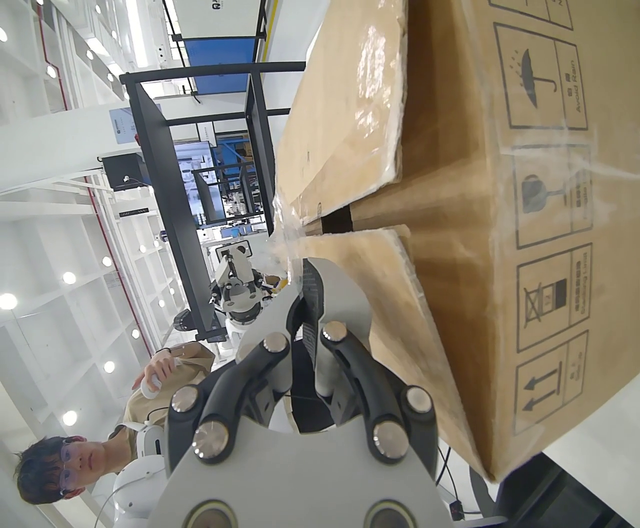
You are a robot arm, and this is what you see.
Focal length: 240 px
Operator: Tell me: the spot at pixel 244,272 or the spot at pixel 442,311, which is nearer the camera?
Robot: The spot at pixel 442,311 is nearer.
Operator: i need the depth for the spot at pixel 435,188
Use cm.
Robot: The spot at pixel 435,188 sits about 9.1 cm away.
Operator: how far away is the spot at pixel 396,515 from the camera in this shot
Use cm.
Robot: The depth is 4.4 cm.
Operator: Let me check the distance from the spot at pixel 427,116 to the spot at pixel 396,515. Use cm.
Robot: 11.3 cm
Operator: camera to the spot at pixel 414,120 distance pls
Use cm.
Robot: That's 9.3 cm.
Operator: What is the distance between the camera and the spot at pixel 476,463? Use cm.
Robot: I'd say 9.2 cm.
